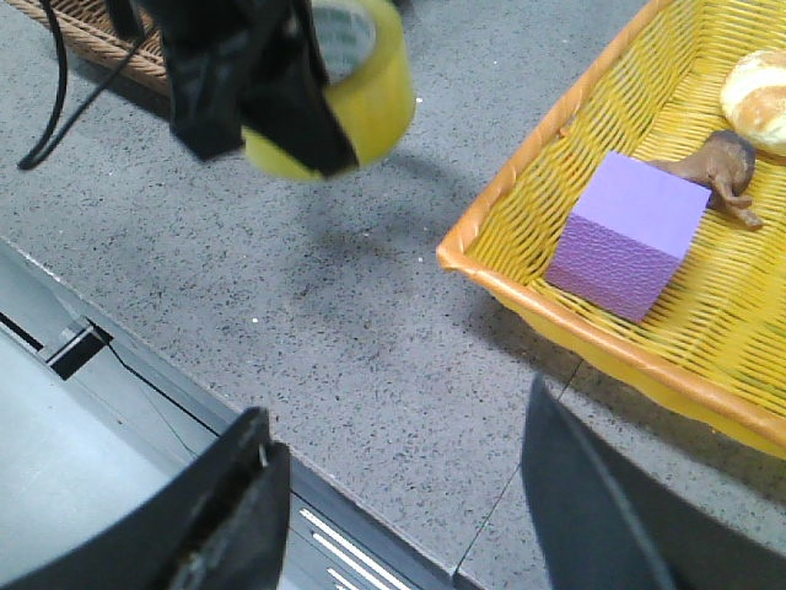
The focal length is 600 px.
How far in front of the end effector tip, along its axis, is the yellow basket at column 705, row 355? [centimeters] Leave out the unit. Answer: 20.5
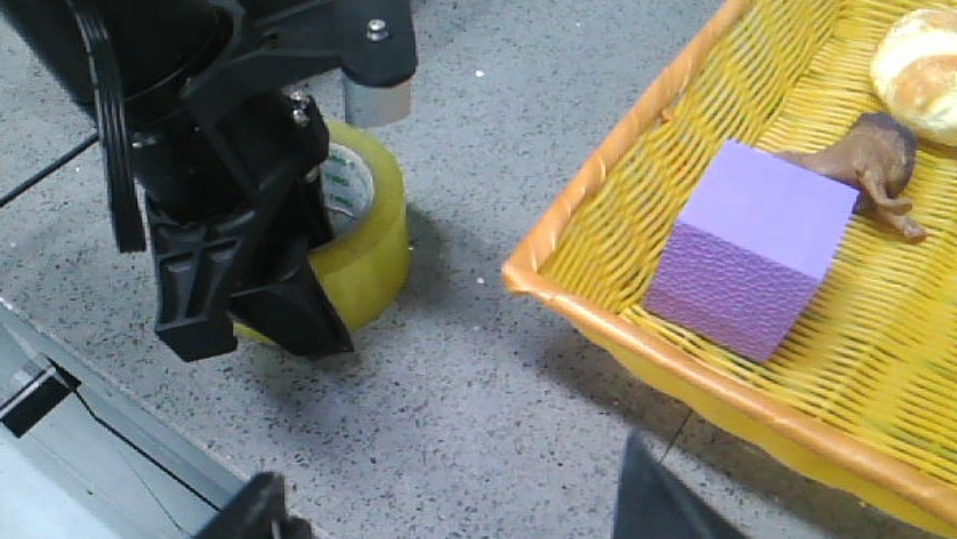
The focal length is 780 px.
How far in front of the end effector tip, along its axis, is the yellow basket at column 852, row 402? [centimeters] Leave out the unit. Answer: 20.6
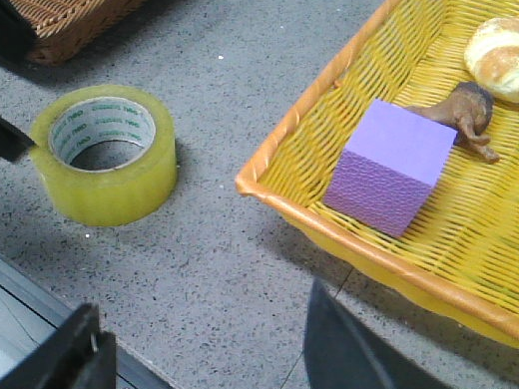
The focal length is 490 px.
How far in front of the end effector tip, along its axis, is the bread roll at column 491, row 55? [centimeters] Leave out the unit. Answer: 34.5
